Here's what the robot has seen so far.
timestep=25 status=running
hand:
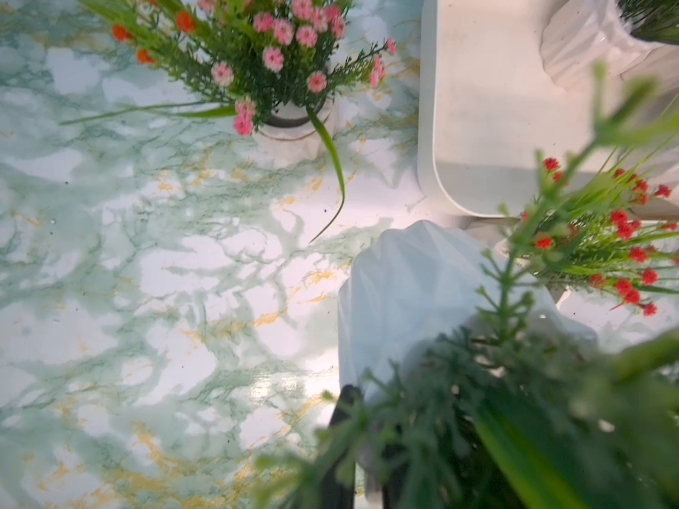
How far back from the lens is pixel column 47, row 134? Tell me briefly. It's about 292 mm away.
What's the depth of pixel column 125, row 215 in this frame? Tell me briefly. 300 mm or so.
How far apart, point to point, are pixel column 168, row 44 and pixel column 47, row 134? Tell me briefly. Close to 227 mm.
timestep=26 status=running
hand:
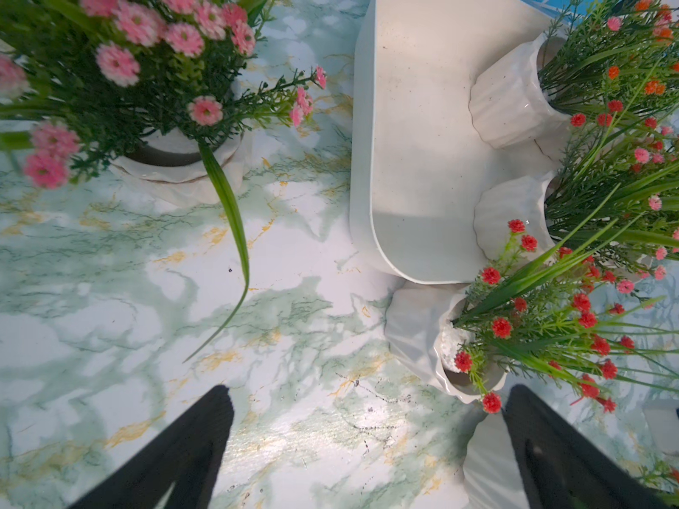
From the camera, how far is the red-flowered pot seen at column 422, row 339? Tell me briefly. About 222 mm from the camera.
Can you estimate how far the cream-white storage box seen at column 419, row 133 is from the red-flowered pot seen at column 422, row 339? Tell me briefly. About 201 mm, straight-line.
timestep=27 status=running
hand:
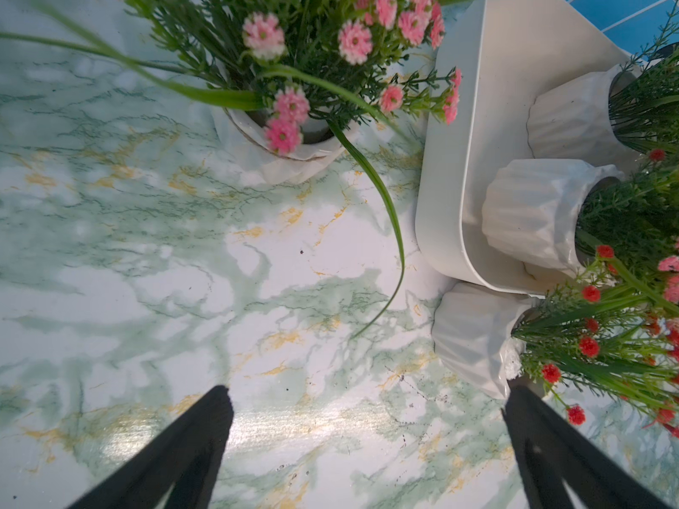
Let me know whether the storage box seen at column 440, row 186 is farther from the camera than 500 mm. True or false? false
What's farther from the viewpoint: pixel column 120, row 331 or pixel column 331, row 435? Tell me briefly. Pixel column 331, row 435 lies farther out.
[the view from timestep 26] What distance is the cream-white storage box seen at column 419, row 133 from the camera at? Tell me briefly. The depth is 296 mm.
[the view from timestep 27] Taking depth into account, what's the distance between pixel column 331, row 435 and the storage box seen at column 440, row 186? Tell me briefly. I get 218 mm.
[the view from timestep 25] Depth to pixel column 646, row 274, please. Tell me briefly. Estimated at 159 mm.
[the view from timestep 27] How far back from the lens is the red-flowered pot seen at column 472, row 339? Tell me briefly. It's roughly 234 mm from the lens.
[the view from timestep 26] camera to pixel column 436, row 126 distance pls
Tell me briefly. Close to 303 mm.
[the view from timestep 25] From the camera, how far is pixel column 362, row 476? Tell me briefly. It's roughly 121 mm from the lens.
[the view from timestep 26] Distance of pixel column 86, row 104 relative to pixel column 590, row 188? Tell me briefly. I get 320 mm.
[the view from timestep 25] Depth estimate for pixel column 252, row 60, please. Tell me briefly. Around 161 mm.
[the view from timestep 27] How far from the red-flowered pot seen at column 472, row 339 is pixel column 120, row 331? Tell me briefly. The distance is about 257 mm.
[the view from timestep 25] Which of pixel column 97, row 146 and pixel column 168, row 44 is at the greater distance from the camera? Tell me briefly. That would be pixel column 97, row 146.
